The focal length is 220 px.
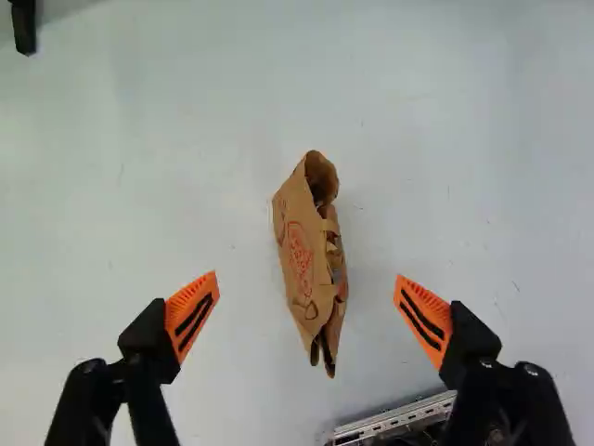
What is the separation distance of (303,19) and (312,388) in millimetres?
1171

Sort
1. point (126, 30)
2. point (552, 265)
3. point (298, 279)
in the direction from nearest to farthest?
point (298, 279) → point (552, 265) → point (126, 30)

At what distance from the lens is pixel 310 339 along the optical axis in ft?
1.272

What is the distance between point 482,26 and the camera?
2.061 ft

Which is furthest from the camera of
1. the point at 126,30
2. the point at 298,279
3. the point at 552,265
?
the point at 126,30

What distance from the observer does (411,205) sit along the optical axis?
0.665 metres

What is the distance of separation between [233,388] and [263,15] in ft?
4.015

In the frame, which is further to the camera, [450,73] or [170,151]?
[170,151]

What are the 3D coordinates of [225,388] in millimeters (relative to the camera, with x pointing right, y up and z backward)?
(-272, -528, -744)

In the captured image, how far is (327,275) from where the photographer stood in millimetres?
399

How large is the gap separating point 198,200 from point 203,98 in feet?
1.088

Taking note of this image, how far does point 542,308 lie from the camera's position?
63.2cm

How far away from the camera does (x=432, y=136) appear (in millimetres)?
653

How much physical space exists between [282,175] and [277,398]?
0.727 m

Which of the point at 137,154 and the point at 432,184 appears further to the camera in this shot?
the point at 137,154

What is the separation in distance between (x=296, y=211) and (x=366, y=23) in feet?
2.149

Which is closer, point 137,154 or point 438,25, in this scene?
point 438,25

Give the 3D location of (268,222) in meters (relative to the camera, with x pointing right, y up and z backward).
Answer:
(-0.118, 0.032, -0.711)

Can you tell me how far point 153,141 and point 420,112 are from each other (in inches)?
34.00

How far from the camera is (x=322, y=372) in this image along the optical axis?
0.701m

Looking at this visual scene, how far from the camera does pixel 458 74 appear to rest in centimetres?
64.0

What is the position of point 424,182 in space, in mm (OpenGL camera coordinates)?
(356, 149, -659)

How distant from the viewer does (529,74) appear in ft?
2.032
